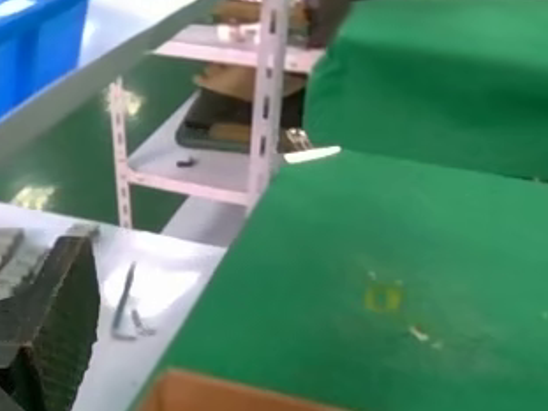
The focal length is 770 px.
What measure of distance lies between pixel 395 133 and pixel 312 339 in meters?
0.856

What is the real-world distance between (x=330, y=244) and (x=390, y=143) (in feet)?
2.337

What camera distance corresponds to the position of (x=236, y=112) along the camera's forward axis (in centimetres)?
209.8

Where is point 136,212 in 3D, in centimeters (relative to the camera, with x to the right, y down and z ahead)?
(-38.9, 2.0, 218.2)

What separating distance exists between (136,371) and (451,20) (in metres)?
1.064

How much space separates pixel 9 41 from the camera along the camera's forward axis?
0.359 meters

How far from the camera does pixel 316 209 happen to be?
85.4 centimetres

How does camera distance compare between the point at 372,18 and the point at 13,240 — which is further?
the point at 372,18

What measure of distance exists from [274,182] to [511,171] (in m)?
0.717

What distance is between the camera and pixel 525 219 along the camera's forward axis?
86.6 cm

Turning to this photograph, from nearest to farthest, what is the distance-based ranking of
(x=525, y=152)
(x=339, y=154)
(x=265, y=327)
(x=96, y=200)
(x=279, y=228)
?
(x=265, y=327) < (x=279, y=228) < (x=339, y=154) < (x=525, y=152) < (x=96, y=200)

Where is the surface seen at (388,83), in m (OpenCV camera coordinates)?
(0.214, -0.227, 1.433)

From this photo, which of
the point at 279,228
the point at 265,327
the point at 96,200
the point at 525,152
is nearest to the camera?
the point at 265,327

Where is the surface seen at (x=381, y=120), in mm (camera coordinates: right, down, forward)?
(205, -161, 1460)

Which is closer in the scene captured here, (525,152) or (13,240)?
(13,240)

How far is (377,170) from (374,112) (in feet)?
1.756

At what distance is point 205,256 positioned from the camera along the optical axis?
95.2 centimetres

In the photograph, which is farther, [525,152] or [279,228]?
[525,152]

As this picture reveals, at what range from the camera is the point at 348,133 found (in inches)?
58.06

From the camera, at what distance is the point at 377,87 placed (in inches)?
56.62

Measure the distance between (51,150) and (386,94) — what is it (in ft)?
4.527

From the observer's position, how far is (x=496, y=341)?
681mm

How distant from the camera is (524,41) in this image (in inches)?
57.05
